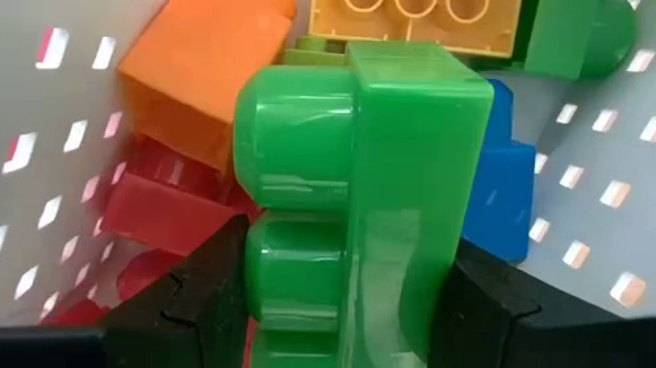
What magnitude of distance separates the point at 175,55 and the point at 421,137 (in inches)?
2.57

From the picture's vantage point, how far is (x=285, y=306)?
3.29 inches

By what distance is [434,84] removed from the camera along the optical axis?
67 millimetres

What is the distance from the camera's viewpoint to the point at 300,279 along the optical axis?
0.268 ft

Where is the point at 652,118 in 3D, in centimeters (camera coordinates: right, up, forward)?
(9.1, 1.8, 12.6)

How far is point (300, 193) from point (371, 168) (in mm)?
13

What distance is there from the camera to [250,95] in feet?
0.24

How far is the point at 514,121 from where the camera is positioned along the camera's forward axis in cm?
16.7

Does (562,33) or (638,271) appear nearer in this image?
(638,271)

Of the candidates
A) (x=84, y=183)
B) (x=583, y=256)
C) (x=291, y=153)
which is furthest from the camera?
(x=583, y=256)

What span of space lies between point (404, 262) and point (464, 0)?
0.303 feet

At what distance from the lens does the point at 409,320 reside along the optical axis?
3.24 inches

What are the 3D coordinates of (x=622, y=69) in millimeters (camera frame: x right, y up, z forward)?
(96, 38, 145)

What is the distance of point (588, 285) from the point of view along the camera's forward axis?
0.398 feet

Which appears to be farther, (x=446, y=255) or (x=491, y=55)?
(x=491, y=55)

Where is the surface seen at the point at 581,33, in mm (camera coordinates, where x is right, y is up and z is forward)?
(76, 46, 133)

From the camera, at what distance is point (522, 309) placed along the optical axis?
0.06 metres

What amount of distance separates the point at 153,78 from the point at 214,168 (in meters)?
0.04

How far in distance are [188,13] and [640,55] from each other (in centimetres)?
13.9

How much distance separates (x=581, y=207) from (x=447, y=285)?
0.08m

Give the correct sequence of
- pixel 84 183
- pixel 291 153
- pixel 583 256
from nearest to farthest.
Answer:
pixel 291 153
pixel 84 183
pixel 583 256

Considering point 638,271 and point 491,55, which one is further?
point 491,55

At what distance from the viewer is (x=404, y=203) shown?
0.238 ft
